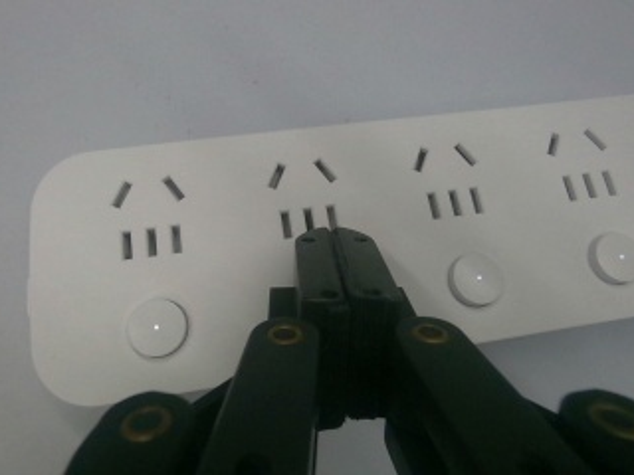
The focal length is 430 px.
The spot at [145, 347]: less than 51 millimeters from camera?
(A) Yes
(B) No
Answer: B
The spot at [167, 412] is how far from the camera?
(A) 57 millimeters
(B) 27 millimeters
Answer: A
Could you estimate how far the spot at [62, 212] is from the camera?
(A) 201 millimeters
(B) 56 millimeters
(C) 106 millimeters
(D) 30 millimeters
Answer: C
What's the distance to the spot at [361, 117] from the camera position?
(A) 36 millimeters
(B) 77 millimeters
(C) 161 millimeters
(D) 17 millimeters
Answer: C
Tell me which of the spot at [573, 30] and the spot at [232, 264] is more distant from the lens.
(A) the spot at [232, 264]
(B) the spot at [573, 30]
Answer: B
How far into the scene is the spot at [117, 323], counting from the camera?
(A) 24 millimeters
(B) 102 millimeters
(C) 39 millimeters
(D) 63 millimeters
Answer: B
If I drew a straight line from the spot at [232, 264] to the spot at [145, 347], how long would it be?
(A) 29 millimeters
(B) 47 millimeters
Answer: A
